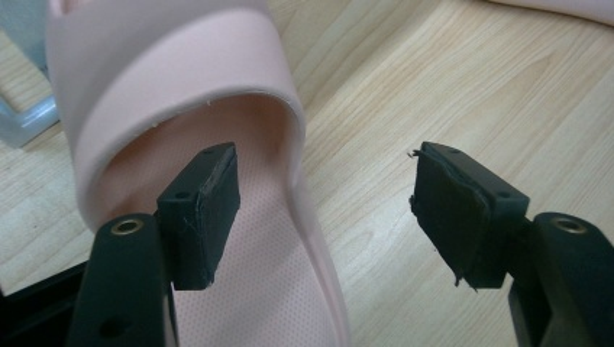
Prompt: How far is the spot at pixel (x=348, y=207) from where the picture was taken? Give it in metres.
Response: 0.183 metres

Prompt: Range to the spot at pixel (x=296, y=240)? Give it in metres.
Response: 0.174 metres

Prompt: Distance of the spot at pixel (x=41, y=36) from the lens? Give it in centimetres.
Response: 16.9 centimetres

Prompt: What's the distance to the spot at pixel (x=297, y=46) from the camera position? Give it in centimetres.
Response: 19.6 centimetres

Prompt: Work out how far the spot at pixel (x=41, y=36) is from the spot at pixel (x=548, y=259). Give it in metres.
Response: 0.238 metres

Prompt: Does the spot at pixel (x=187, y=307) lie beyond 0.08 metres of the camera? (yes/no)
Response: yes

